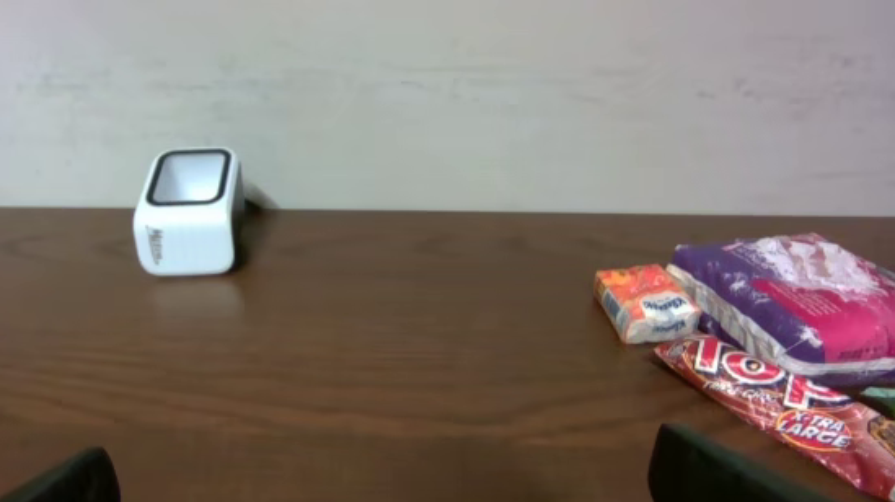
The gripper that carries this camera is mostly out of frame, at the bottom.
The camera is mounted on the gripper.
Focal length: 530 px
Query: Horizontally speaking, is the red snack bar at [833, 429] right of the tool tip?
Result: Yes
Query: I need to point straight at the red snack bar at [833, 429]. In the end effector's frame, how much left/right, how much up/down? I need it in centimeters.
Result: 26.0 cm to the right and 12.2 cm down.
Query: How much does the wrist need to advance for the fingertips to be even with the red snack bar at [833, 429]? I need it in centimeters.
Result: Roughly 16.6 cm.
